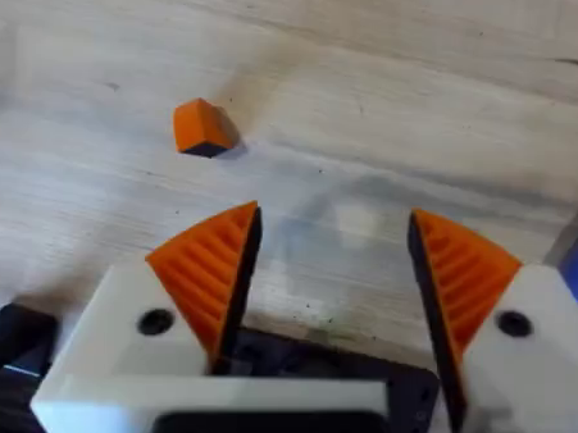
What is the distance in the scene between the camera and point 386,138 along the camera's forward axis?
38.0cm

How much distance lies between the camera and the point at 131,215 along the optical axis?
0.400m

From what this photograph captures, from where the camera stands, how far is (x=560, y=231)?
37.4 cm

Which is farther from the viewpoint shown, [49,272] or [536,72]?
[49,272]

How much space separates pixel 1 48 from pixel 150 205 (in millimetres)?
176

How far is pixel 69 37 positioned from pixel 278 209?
0.722ft

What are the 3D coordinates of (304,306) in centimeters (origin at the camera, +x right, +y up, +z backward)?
(1.3, -7.6, -39.4)

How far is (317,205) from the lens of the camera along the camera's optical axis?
0.388 m

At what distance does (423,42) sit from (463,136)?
8.3 centimetres

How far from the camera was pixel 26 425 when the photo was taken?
41.0 cm

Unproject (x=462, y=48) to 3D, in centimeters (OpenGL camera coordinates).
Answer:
(14.1, 13.8, -37.0)

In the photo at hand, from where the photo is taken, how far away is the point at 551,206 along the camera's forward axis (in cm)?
37.3

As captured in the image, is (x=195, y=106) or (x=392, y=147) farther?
(x=392, y=147)

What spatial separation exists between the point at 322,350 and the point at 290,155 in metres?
0.163

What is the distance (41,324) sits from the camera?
40.4 centimetres

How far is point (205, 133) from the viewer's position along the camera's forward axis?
337mm

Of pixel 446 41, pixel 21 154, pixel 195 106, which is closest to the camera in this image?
pixel 195 106

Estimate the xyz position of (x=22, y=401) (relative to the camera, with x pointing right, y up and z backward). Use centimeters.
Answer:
(-22.0, -15.4, -40.9)

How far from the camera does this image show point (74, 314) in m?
0.409

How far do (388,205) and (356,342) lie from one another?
0.118m

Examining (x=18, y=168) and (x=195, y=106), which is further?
(x=18, y=168)

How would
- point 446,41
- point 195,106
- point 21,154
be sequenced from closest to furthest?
point 195,106 < point 446,41 < point 21,154

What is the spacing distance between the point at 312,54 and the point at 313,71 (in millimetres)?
13
